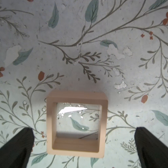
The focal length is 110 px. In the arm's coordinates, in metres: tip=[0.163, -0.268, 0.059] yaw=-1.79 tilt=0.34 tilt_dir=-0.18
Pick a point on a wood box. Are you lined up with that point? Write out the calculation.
Wood box: pixel (75, 124)
Spot straight below the gripper: (87, 105)
Gap right in the picture: about -0.016 m
Gap up in the picture: about -0.024 m
Picture right, in the arm's axes = (cos(yaw), sin(yaw)) = (cos(-1.79), sin(-1.79)) = (-0.217, -0.976)
Picture up, in the arm's axes = (-sin(yaw), cos(yaw)) = (0.976, -0.217)
Move = gap right * picture right + gap up * picture up = -0.016 * (-0.217, -0.976) + (-0.024) * (0.976, -0.217) = (-0.020, 0.021) m
Goal = tip + move = (0.163, -0.268) + (-0.020, 0.021) = (0.143, -0.247) m
Distance to move = sqrt((-0.020)^2 + 0.021^2) = 0.029 m
Lined up (within 0.02 m)? 0.029 >= 0.02, so no
